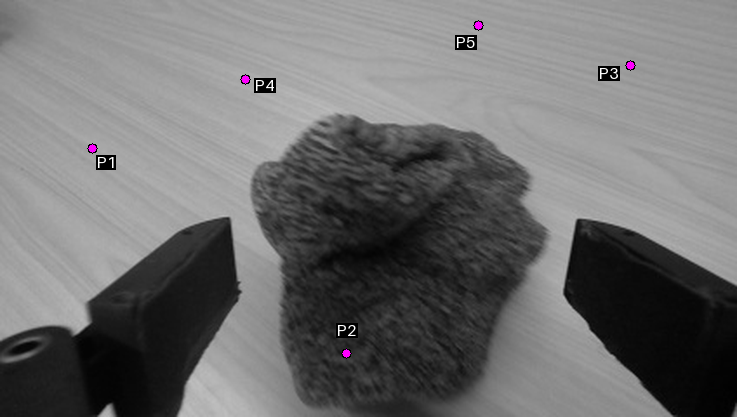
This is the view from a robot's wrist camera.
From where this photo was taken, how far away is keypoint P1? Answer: Approx. 235 mm.
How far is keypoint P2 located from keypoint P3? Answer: Approx. 245 mm.
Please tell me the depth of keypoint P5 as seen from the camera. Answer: Approx. 266 mm.
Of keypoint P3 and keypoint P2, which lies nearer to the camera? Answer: Keypoint P2.
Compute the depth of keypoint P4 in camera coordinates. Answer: Approx. 257 mm.
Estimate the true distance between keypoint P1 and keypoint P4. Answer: Approx. 105 mm.
